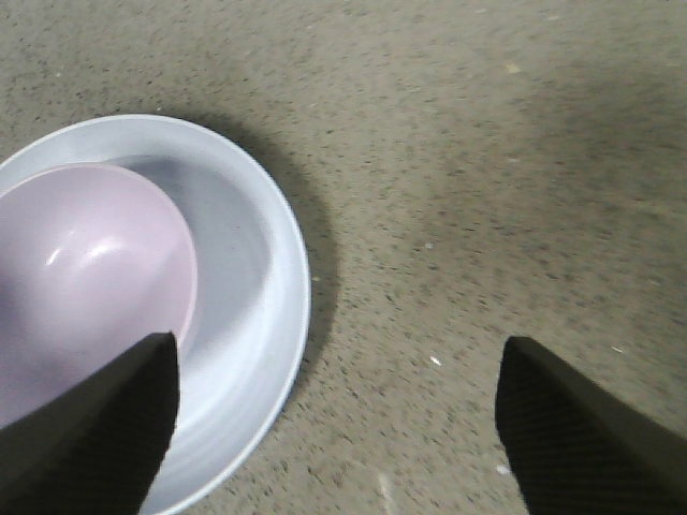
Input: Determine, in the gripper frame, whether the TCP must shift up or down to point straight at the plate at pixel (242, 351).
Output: Down
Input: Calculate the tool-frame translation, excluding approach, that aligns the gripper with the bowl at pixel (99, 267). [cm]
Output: Left by 13.8 cm; down by 5.6 cm
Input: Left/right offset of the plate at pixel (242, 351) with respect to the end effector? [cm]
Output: Left by 5.3 cm
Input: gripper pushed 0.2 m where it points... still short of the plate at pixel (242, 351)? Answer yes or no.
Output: No
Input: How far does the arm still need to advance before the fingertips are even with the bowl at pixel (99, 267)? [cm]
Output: 18.1 cm
